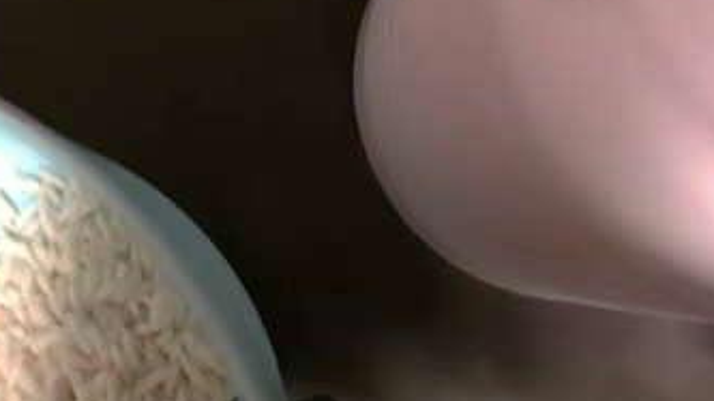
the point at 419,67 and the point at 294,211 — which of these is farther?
the point at 294,211

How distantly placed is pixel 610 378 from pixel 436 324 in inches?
1.24

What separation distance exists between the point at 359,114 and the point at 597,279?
0.059 meters

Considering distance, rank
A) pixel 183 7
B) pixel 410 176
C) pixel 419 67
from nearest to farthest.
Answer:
pixel 419 67, pixel 410 176, pixel 183 7

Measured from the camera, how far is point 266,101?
0.127 m

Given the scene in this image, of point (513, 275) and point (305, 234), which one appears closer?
point (513, 275)

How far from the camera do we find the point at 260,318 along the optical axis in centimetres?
12.7

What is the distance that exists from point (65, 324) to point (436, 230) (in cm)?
6.6

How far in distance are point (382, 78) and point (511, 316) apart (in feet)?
0.177

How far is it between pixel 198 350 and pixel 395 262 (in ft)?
0.125

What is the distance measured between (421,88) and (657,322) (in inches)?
2.96

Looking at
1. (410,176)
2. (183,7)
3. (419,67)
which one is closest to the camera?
(419,67)

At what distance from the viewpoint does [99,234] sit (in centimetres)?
11.8

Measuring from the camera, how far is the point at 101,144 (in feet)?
0.415

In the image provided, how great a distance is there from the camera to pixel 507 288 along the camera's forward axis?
125mm

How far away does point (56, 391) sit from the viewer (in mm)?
118

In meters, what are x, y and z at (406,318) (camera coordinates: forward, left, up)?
(0.128, -0.008, -0.021)

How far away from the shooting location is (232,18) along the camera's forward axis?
0.415 feet

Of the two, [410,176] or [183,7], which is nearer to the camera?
[410,176]

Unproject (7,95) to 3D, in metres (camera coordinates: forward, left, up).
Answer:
(0.127, 0.067, 0.020)

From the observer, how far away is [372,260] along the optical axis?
0.127m

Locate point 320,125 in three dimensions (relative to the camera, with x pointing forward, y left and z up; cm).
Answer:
(12.7, 0.7, 1.4)

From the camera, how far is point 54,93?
0.415ft
